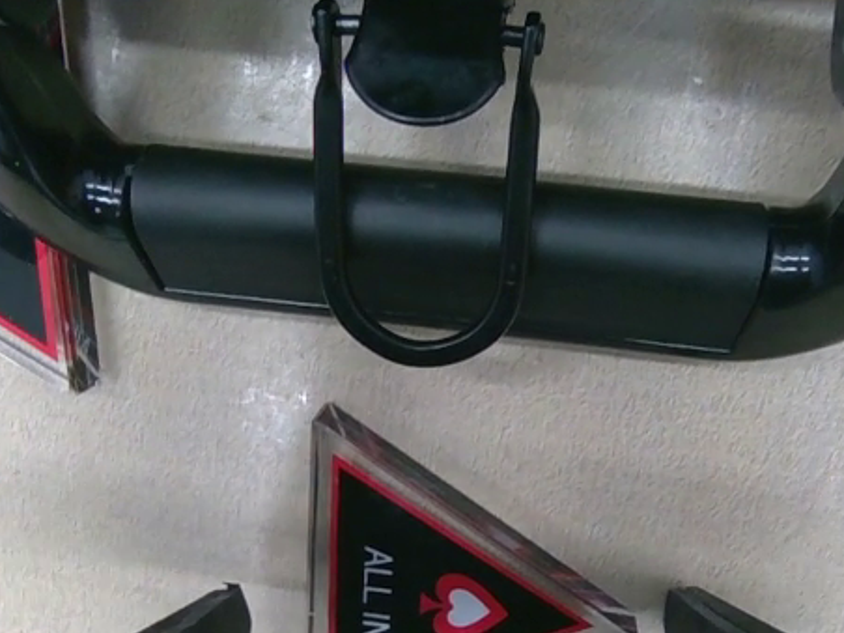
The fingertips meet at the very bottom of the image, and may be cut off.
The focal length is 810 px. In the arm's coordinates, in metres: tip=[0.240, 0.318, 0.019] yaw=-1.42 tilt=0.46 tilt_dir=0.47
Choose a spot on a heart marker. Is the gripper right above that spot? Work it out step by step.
Heart marker: pixel (450, 613)
Spot straight below the gripper: (458, 593)
Offset right in the image ≈ -0.002 m
Offset up in the image ≈ -0.005 m
Image right, in the arm's axes = (cos(yaw), sin(yaw)) = (cos(-1.42), sin(-1.42)) = (0.150, -0.989)
Image up, in the arm's axes = (-sin(yaw), cos(yaw)) = (0.989, 0.150)
Move = offset right * image right + offset up * image up = -0.002 * (0.150, -0.989) + (-0.005) * (0.989, 0.150) = (-0.005, 0.001) m
Target = tip + move = (0.240, 0.318) + (-0.005, 0.001) = (0.235, 0.319) m
Distance to move = sqrt((-0.005)^2 + 0.001^2) = 0.005 m
Lined up (within 0.02 m)? 0.005 < 0.02, so yes
